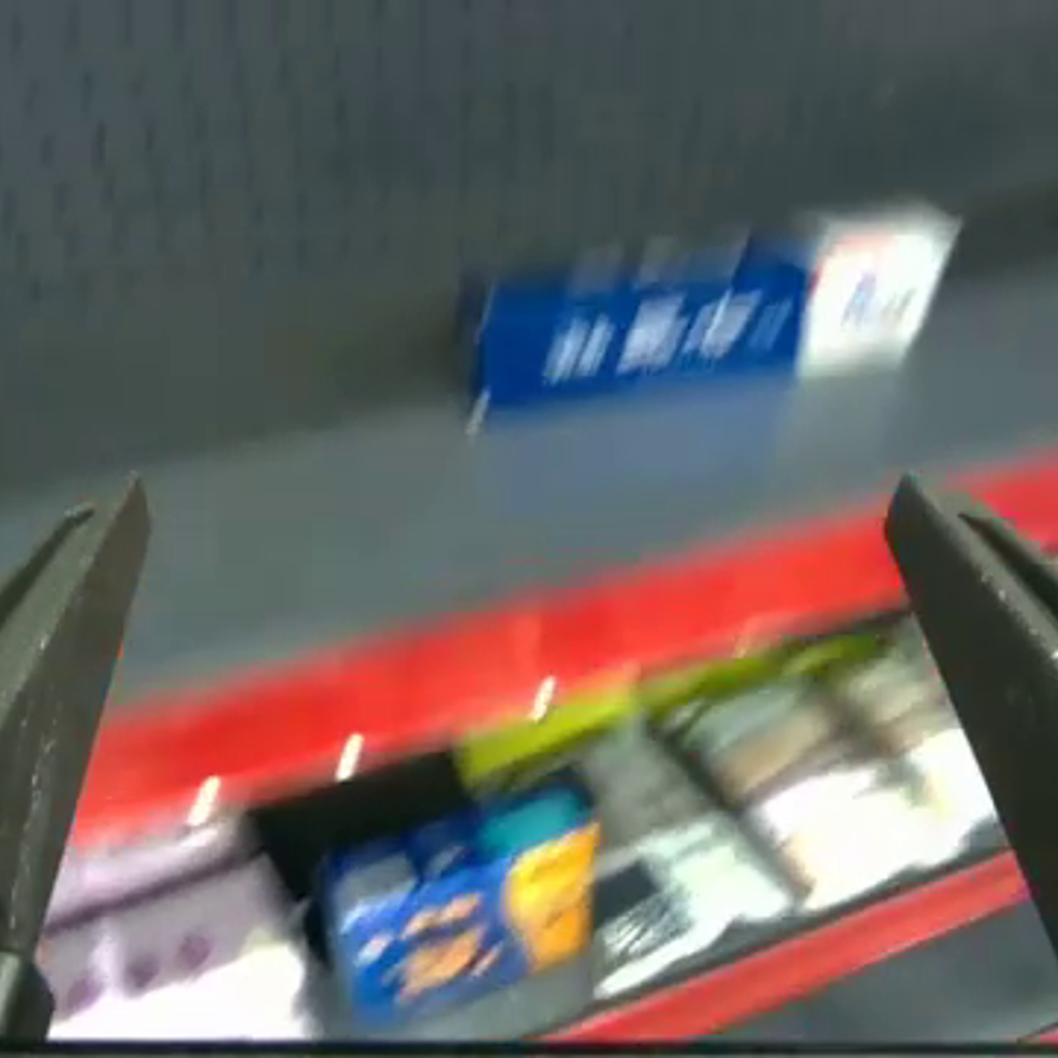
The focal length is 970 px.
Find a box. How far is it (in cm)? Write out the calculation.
Position in the image: (456, 912)
Opposite edges: (332, 950), (591, 862)
Size in the image = √((591 - 332)² + (950 - 862)²) = 274 px
Actual size ≈ 16.7 cm
Depth = focal length · actual size / size in the image = 970 · 16.7 / 274 = 59.1 cm
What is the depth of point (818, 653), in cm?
87.5
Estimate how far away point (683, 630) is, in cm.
37.3
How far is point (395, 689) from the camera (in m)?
0.340
